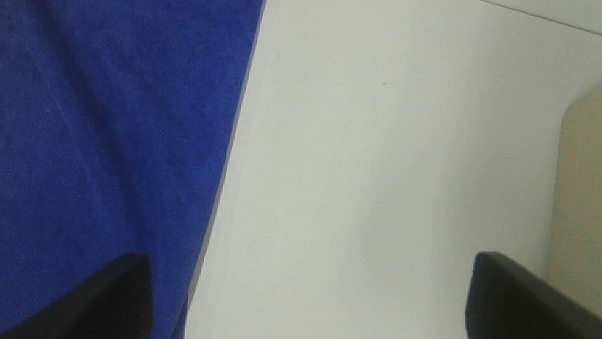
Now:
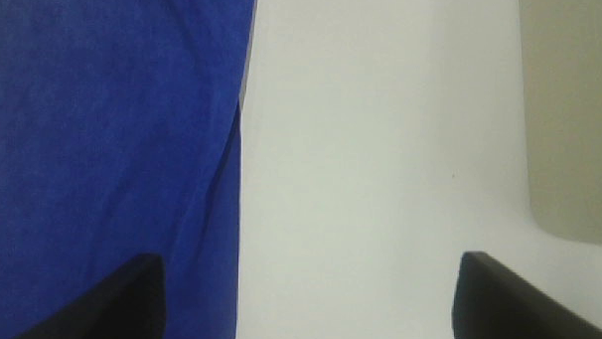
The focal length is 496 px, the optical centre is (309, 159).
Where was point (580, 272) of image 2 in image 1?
out of view
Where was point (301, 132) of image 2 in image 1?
out of view
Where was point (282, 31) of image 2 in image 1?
[268, 225]
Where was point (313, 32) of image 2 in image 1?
[306, 231]
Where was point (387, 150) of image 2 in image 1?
out of view
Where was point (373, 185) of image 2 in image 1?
out of view
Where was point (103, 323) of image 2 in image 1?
on the gripper
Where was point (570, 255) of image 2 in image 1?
out of view
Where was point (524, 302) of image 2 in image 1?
on the gripper
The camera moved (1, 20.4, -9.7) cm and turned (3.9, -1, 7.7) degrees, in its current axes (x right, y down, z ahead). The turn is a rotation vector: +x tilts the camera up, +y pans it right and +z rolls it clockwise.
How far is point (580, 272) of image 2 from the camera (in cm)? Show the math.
Match in image 1: out of view, so can't triangulate
Depth ≈ 45.7 cm
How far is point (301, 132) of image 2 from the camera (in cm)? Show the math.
Match in image 1: out of view, so can't triangulate
Depth ≈ 46.6 cm
